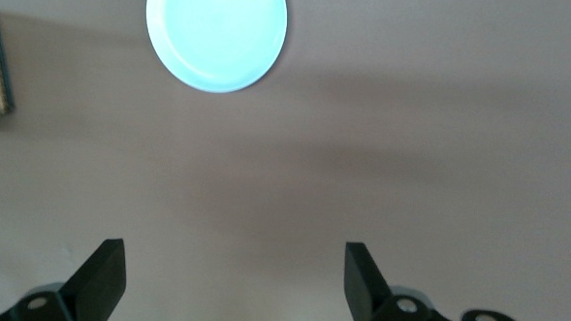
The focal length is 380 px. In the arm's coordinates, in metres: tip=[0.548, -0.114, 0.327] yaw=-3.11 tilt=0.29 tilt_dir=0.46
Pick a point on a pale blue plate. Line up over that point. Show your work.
Pale blue plate: at (216, 6)
Where the gripper would land: (320, 102)
Gap right in the picture ≈ -0.132 m
Gap up in the picture ≈ 0.120 m
Picture right, in the arm's axes = (cos(yaw), sin(yaw)) = (cos(-3.11), sin(-3.11)) = (-1.000, -0.032)
Picture up, in the arm's axes = (-sin(yaw), cos(yaw)) = (0.032, -1.000)
Move = gap right · picture right + gap up · picture up = -0.132 · (-1.000, -0.032) + 0.120 · (0.032, -1.000) = (0.136, -0.116) m
New position = tip + move = (0.548, -0.114) + (0.136, -0.116) = (0.684, -0.230) m
Distance to move = √(0.136² + (-0.116)²) = 0.179 m
Lined up to begin with (within 0.02 m)? 0.179 ≥ 0.02, so no
